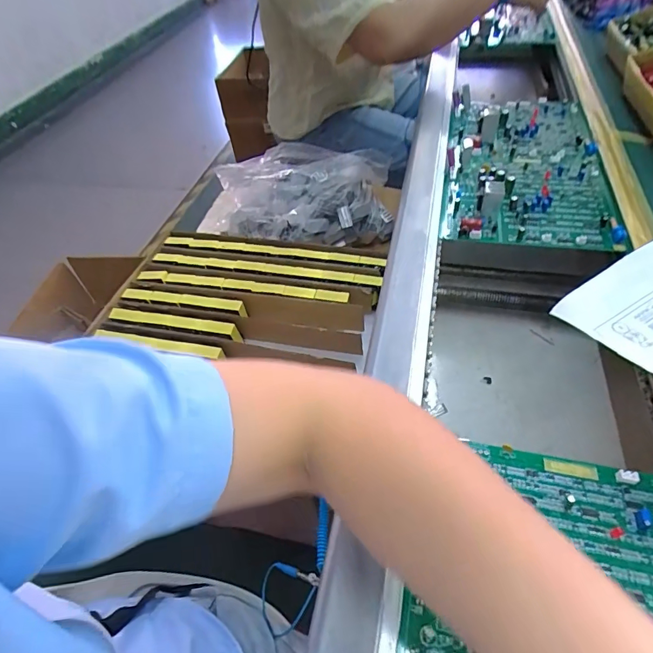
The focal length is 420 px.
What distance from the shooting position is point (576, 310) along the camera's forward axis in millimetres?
308

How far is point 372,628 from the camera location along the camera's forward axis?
0.765ft

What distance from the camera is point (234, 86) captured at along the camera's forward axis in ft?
5.605

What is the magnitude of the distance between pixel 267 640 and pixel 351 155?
27.07 inches

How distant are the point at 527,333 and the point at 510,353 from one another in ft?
0.127

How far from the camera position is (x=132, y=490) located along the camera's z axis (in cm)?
15.5

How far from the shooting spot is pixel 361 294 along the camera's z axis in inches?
21.78

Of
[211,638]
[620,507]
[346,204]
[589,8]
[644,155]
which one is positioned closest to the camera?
[620,507]

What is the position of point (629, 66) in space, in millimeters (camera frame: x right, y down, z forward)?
(438, -376, 610)

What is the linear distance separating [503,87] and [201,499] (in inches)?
52.51

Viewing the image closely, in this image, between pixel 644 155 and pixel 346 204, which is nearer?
pixel 644 155

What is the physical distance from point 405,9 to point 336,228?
34.1 centimetres

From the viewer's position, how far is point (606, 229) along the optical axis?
1.470 ft

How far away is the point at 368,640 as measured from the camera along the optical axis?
22.9 centimetres

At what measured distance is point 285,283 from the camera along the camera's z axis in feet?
1.889

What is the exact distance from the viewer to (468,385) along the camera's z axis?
0.462m

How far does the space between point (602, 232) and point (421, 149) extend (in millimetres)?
243

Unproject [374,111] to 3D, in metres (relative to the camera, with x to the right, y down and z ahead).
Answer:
(0.117, -0.529, 1.038)

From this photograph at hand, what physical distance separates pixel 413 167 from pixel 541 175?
163 millimetres

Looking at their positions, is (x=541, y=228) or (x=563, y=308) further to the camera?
(x=541, y=228)

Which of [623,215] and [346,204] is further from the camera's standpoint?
[346,204]

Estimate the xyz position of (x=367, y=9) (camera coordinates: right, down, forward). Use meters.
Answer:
(0.068, -0.527, 0.703)

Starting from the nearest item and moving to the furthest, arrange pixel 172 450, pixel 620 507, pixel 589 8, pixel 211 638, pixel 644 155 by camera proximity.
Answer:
pixel 172 450, pixel 620 507, pixel 211 638, pixel 644 155, pixel 589 8
